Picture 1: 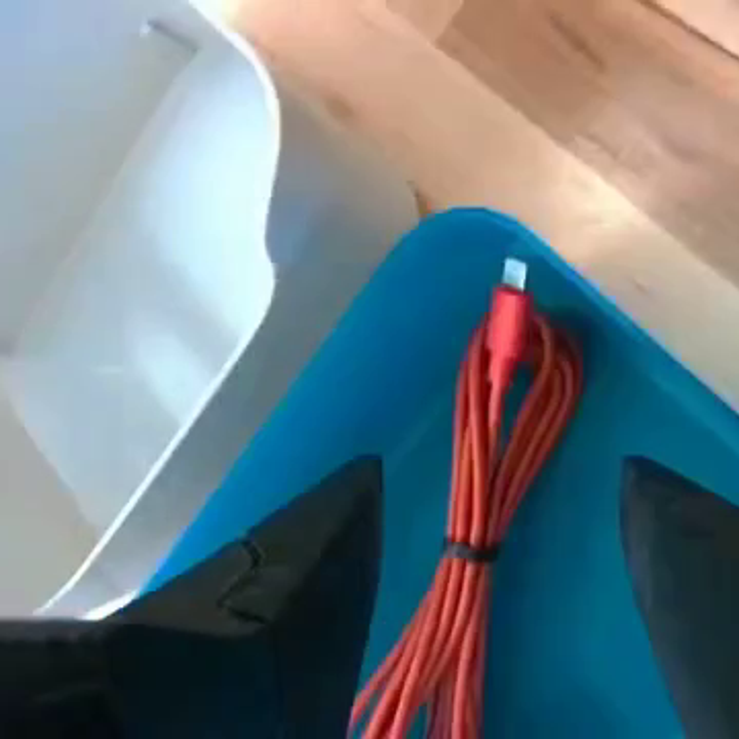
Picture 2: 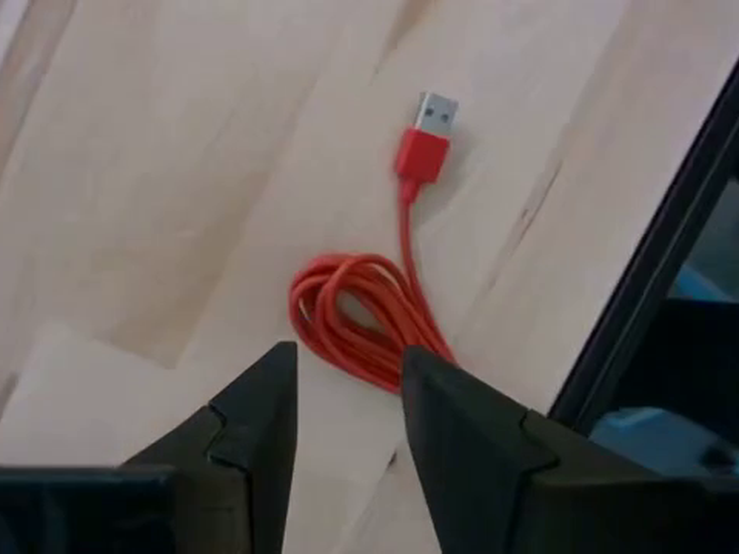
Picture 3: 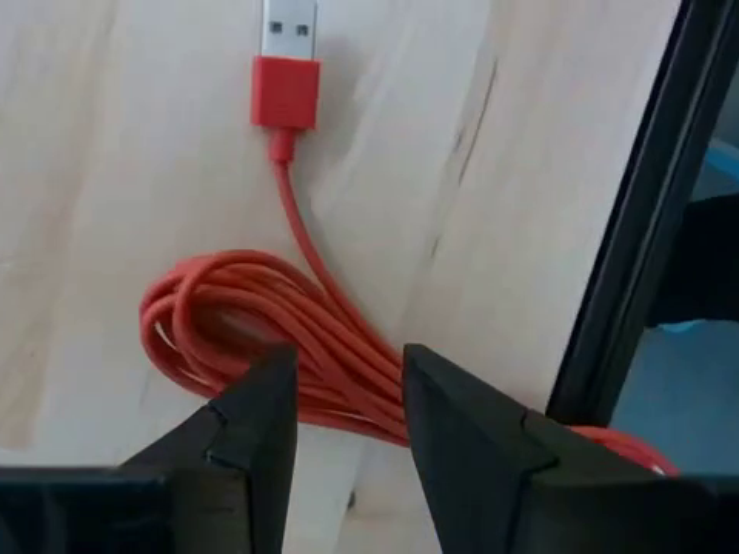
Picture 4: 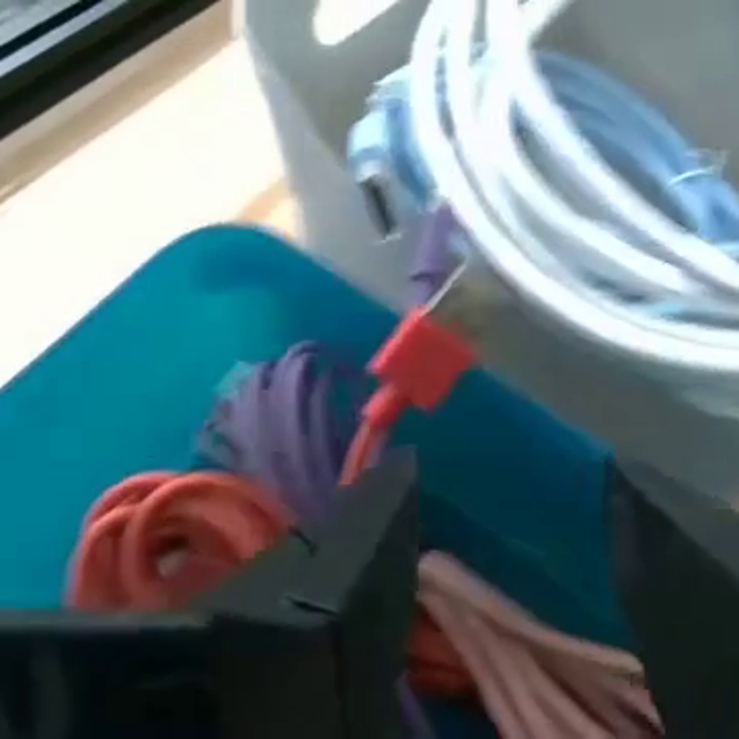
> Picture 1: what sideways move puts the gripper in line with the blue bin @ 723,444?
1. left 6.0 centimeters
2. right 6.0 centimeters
2
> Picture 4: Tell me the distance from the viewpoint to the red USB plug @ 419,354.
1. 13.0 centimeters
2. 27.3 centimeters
1
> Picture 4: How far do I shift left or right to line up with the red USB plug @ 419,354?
Left 1.7 centimeters.
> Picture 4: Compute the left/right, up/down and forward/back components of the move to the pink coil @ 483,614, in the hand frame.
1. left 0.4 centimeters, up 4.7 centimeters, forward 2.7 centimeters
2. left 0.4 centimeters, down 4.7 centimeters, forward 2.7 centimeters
2
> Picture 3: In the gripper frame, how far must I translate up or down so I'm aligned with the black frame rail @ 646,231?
Up 1.9 centimeters.
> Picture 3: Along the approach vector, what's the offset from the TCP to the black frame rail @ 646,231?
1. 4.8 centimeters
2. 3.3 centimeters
1
